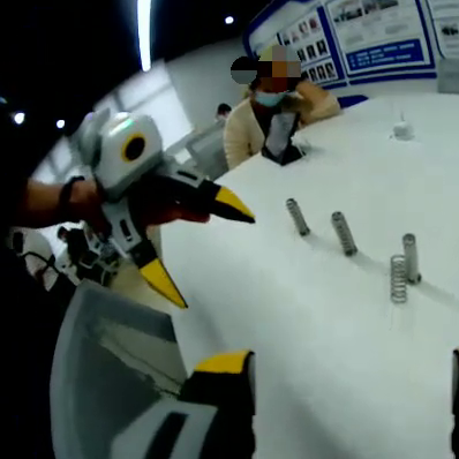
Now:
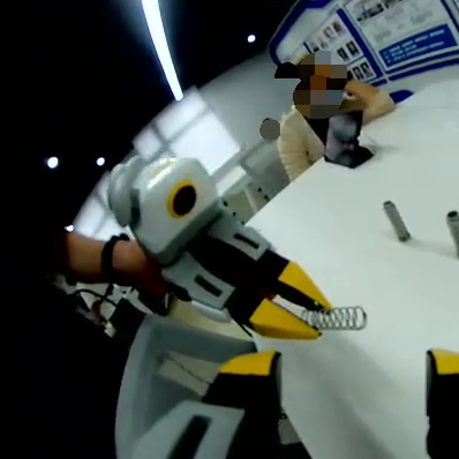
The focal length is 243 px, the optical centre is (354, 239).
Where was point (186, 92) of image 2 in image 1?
[154, 64]
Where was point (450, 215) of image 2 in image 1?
[334, 215]
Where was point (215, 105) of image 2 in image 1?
[177, 82]
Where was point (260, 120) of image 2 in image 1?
[216, 104]
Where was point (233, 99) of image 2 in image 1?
[197, 78]
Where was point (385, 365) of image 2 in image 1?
[265, 340]
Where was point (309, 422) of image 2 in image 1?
hidden
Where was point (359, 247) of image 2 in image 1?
[265, 237]
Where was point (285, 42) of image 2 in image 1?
[260, 29]
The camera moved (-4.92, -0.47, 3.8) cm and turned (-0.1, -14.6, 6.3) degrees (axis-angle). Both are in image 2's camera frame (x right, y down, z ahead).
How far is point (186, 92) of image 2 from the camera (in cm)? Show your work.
Same point in image 1: (154, 64)
Lens distortion: too large to triangulate
Depth ≈ 299.8 cm
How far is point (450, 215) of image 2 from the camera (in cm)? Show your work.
Same point in image 1: (334, 215)
Lens distortion: too large to triangulate
Depth ≈ 21.6 cm
